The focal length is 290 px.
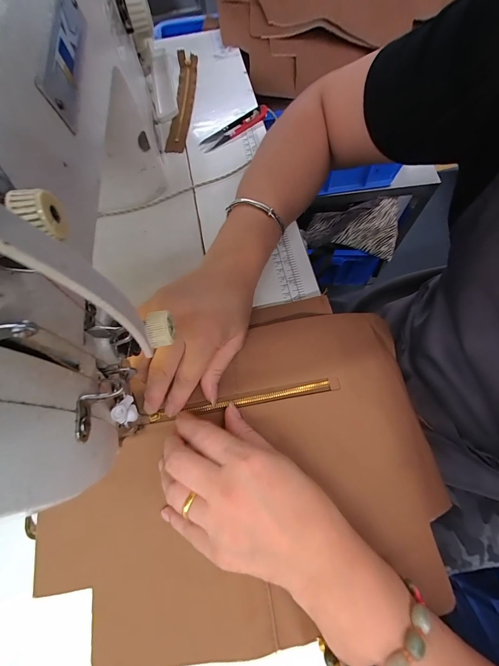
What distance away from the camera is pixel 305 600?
18.4 centimetres

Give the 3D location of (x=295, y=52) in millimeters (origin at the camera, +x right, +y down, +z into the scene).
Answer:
(76, -459, 479)

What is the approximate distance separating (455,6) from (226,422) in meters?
0.355

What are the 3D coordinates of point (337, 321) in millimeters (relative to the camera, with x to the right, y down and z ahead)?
(85, -11, 285)

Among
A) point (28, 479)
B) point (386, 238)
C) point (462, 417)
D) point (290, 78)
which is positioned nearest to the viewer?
point (28, 479)

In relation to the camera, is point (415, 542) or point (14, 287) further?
point (415, 542)

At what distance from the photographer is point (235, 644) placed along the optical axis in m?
0.202

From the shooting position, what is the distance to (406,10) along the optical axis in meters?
0.514

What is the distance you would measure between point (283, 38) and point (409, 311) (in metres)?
0.476

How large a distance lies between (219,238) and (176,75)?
35.4cm

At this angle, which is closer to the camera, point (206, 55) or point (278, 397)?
point (278, 397)

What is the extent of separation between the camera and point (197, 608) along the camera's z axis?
8.54 inches

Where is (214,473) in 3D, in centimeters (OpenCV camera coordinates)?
(-2.3, 9.3, 19.4)

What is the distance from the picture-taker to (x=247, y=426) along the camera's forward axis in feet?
0.809

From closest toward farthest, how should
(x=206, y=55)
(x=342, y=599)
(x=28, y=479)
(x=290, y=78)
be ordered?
(x=28, y=479), (x=342, y=599), (x=206, y=55), (x=290, y=78)

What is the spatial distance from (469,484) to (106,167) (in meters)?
0.518

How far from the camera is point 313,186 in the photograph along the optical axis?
12.50 inches

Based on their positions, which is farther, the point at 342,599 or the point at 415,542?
the point at 415,542

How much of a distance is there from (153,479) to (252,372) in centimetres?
12.4

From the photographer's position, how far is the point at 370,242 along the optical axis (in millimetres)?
768

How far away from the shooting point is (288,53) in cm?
47.8

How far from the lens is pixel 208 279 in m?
0.254

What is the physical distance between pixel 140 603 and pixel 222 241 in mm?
301
